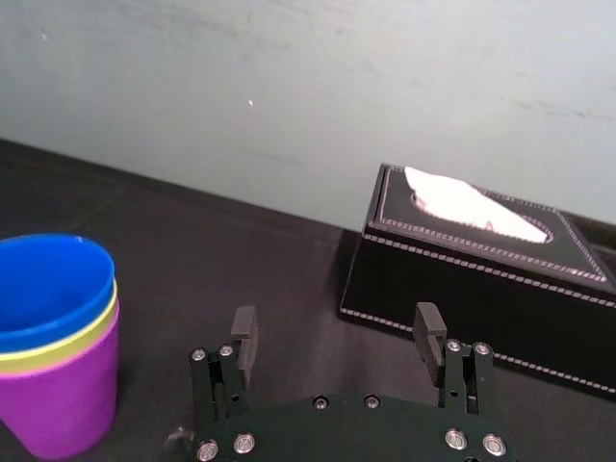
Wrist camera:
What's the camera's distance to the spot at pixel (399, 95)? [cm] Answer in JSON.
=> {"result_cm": 59.3}
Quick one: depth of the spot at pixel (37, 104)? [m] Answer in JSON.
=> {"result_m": 0.756}
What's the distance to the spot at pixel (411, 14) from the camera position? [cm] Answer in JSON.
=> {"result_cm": 53.5}
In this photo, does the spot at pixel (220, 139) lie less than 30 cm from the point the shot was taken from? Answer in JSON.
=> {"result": false}
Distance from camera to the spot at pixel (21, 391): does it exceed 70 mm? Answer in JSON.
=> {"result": true}
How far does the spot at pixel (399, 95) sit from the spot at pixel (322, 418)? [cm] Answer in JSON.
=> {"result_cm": 56.8}
